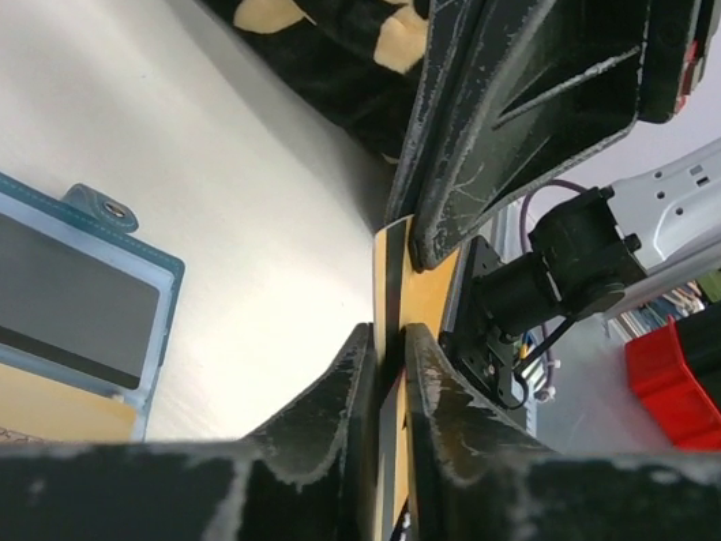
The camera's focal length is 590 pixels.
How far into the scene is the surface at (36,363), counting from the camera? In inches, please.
8.7

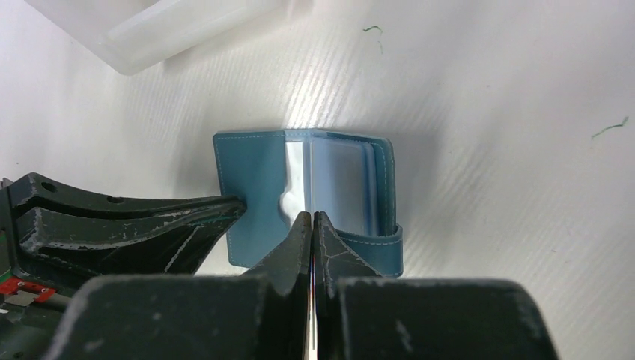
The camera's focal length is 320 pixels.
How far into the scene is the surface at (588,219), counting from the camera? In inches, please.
7.0

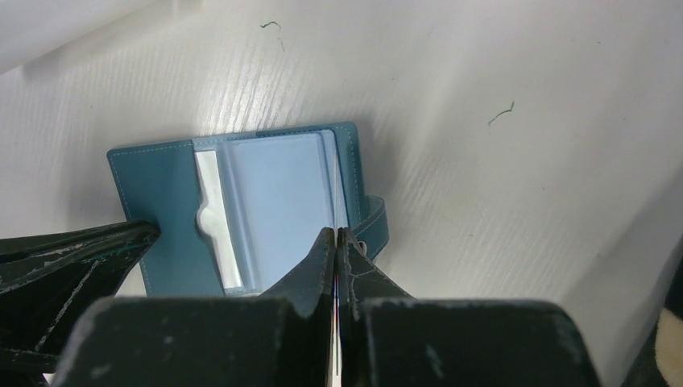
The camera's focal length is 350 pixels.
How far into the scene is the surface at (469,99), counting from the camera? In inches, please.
7.5

